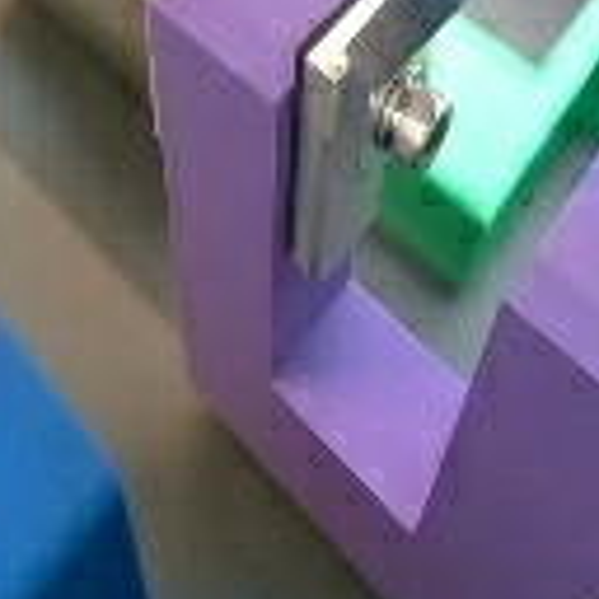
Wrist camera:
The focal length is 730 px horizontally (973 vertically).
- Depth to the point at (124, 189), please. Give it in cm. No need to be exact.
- approximately 24 cm
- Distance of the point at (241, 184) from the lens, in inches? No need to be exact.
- approximately 5 in
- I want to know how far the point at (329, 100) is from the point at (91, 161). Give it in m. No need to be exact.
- approximately 0.16 m
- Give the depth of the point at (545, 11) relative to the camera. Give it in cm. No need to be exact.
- approximately 29 cm
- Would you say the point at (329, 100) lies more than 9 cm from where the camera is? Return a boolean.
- true
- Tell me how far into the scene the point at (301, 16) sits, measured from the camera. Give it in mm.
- approximately 123 mm
